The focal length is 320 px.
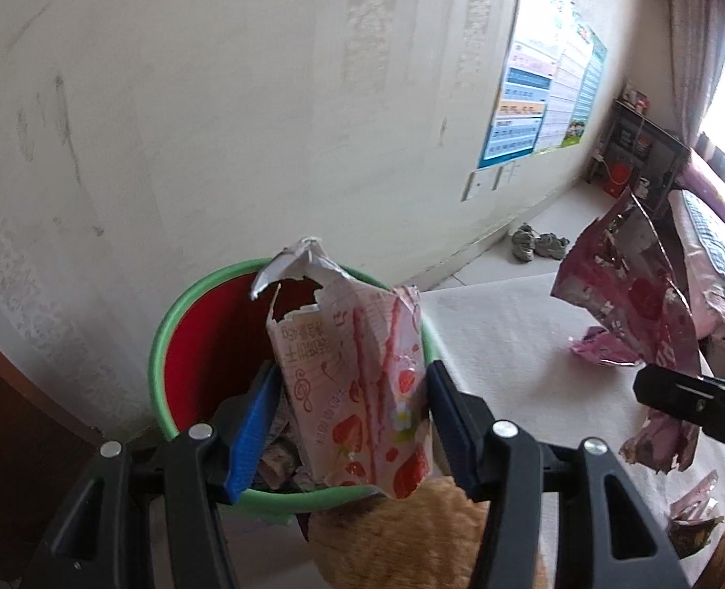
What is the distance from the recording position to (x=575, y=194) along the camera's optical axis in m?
1.735

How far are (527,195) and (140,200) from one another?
52.44 inches

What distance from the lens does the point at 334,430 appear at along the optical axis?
0.341 ft

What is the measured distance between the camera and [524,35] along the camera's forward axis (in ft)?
1.656

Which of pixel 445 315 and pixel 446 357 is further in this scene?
pixel 445 315

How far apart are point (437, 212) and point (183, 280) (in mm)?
587

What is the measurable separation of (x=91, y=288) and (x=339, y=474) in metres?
0.390

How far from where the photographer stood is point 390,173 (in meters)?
0.550

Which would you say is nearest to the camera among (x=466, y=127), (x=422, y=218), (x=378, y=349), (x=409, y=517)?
(x=378, y=349)

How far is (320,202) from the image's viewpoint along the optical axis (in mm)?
487

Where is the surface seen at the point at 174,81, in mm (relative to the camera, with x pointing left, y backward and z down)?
(187, -230, -213)

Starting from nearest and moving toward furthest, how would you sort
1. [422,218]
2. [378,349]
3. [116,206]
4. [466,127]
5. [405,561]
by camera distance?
[378,349] < [405,561] < [116,206] < [466,127] < [422,218]

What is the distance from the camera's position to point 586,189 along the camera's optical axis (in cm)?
186.2

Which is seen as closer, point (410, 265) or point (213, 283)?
point (213, 283)

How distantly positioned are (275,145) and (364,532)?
1.347 ft

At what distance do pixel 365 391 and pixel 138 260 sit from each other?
0.367m

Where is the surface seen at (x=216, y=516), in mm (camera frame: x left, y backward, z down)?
(30, -51, 47)

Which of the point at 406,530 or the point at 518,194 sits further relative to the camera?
the point at 518,194

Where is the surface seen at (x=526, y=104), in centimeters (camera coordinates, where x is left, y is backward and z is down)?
(-47.1, -71.5, -53.4)

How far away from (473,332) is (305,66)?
1.196 ft

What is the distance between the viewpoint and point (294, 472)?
0.336m

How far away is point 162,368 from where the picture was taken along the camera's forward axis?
0.755 ft

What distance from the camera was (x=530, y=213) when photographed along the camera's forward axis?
51.97 inches
